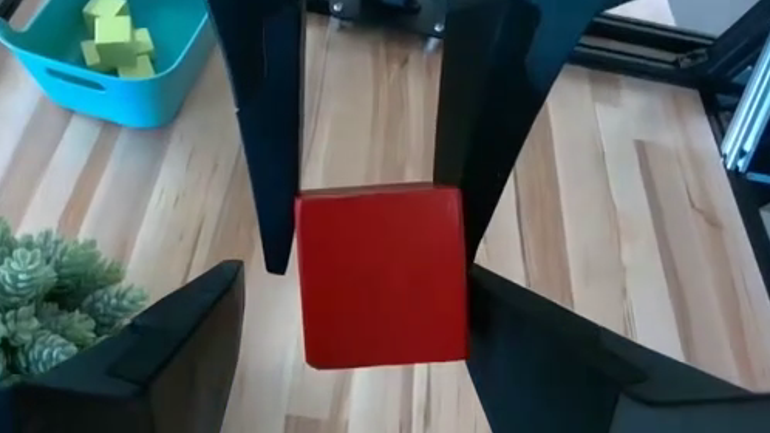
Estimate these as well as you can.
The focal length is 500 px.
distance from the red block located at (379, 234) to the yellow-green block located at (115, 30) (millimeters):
429
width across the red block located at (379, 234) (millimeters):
29
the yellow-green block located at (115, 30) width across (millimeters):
33
